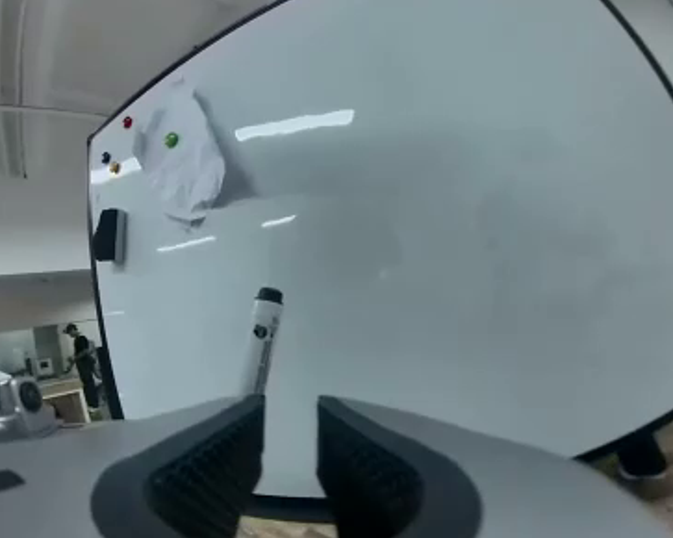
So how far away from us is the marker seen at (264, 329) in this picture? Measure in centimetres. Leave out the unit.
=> 14.4
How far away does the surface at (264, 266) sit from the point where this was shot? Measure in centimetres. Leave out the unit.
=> 40.9
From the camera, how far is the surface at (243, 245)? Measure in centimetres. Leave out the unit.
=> 41.9
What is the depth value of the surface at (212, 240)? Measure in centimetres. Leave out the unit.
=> 43.4
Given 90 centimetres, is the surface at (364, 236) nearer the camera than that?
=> Yes.
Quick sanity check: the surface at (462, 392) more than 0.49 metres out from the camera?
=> No.
